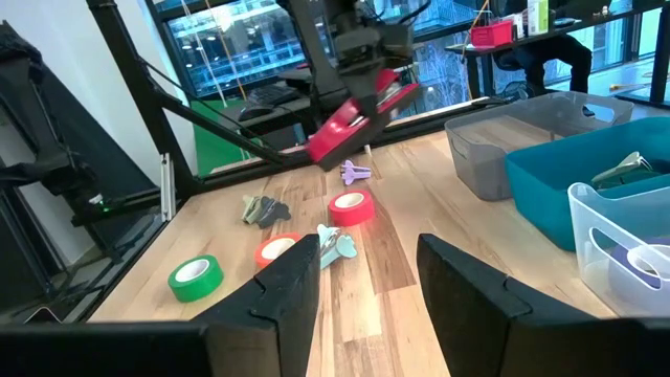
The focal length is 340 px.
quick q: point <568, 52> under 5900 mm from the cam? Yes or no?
yes
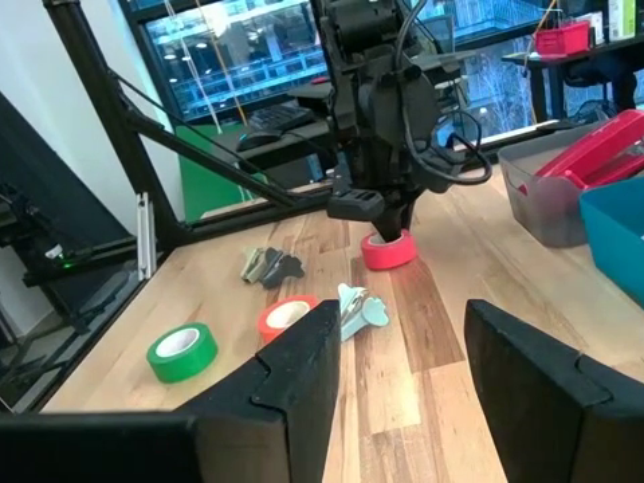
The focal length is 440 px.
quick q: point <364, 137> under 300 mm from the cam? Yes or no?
no
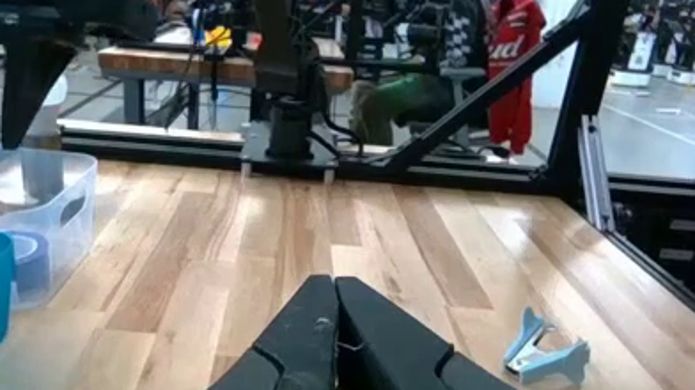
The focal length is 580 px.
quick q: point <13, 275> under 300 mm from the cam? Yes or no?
no
